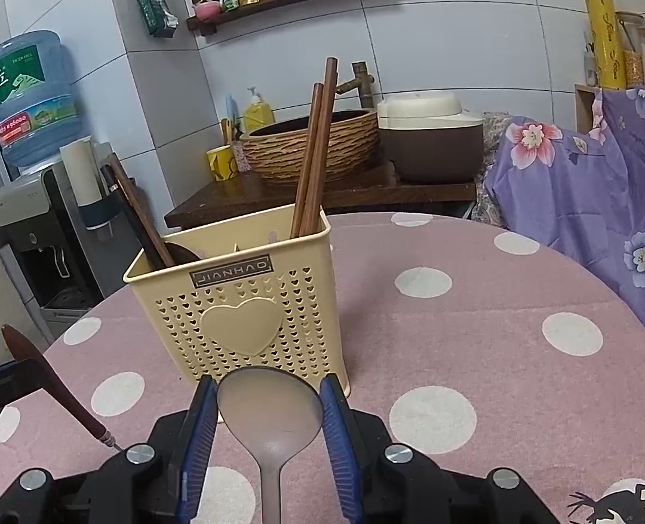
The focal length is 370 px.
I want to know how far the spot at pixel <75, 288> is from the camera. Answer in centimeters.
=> 88.3 cm from the camera.
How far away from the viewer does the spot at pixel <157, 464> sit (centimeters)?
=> Depth: 6.8 cm.
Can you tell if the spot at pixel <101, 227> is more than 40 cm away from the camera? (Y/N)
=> Y
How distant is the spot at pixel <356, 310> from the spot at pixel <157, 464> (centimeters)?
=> The distance is about 35.0 cm.
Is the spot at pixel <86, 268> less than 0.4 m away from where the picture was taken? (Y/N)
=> N
